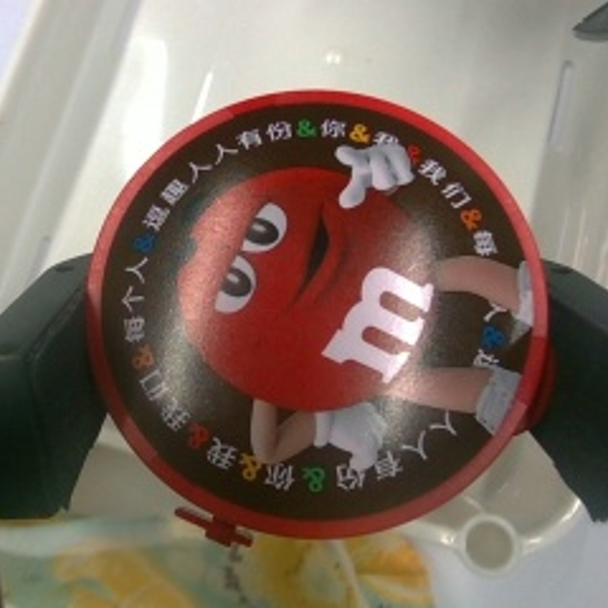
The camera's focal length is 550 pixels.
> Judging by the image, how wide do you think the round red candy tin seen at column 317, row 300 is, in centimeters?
7.0 cm or so.
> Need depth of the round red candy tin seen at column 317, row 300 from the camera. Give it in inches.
The camera is 3.4 in from the round red candy tin seen at column 317, row 300.
